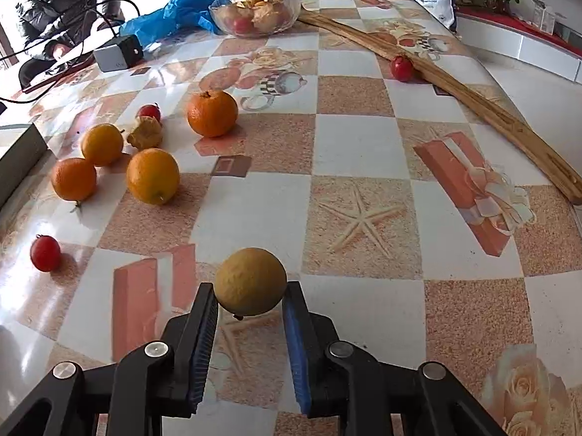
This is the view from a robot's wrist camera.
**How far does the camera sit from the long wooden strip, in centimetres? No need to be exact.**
19 centimeters.

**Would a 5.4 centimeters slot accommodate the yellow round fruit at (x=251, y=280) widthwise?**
Yes.

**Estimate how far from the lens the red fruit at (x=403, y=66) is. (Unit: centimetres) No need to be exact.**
22 centimeters.

